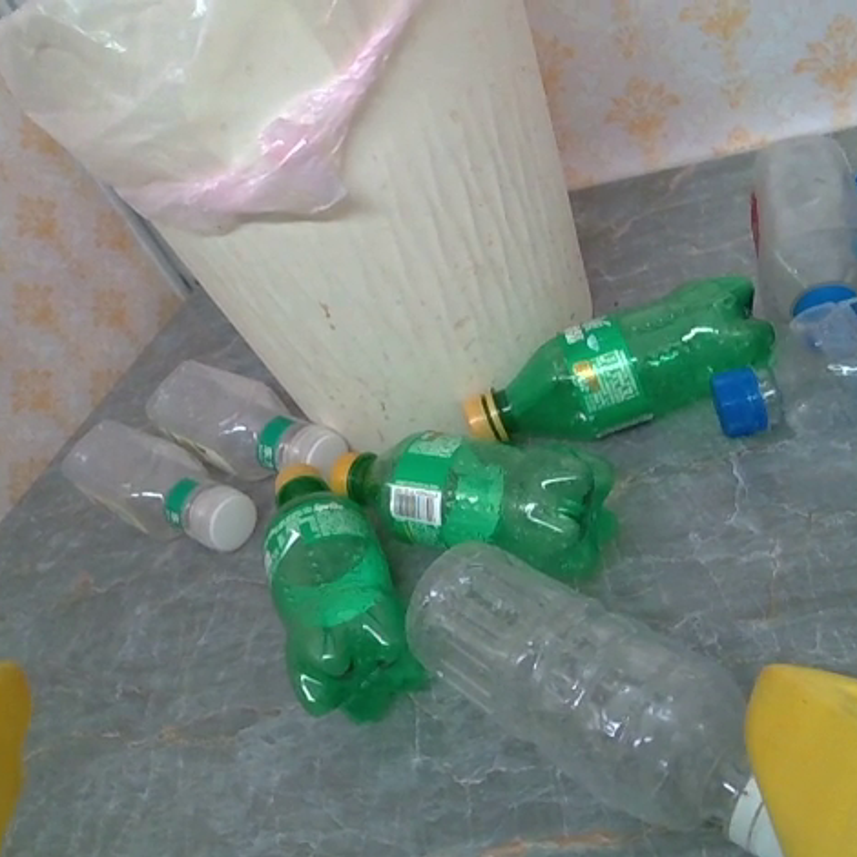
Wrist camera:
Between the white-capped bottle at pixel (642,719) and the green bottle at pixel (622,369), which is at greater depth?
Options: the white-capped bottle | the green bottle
the green bottle
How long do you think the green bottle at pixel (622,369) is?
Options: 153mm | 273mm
153mm
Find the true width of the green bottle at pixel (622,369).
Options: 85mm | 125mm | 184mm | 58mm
58mm
